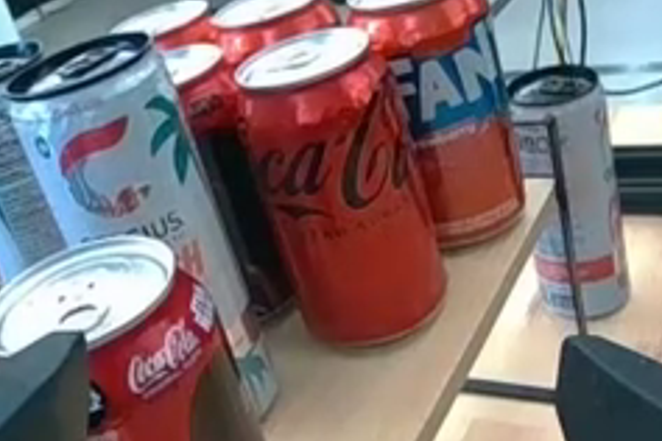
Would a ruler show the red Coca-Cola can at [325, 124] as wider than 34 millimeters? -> yep
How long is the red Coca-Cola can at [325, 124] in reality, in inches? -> 5.1 inches
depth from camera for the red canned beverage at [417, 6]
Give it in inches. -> 15.0 inches
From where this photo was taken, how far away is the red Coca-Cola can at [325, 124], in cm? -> 33.5 centimeters
